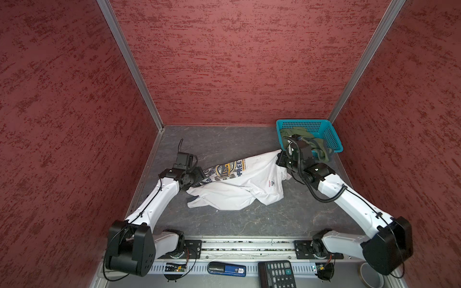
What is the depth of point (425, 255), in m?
0.623
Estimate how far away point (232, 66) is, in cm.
92.6
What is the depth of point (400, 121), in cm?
72.3
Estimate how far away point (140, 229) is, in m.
0.408
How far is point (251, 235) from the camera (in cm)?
79.4
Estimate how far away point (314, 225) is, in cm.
82.9
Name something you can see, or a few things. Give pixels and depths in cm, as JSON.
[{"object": "blue black stapler", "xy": [235, 269], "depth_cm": 67.5}, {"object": "black calculator", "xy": [271, 270], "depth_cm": 68.8}]
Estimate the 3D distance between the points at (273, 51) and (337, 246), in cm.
86.7
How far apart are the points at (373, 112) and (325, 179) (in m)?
0.581
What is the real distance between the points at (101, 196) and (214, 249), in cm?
52.9
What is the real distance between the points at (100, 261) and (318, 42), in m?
1.378
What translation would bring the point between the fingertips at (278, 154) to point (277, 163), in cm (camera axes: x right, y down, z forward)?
-2.8, 3.0, -10.0
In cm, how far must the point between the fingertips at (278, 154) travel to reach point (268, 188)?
17.0
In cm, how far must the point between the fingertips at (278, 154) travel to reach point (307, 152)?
23.4
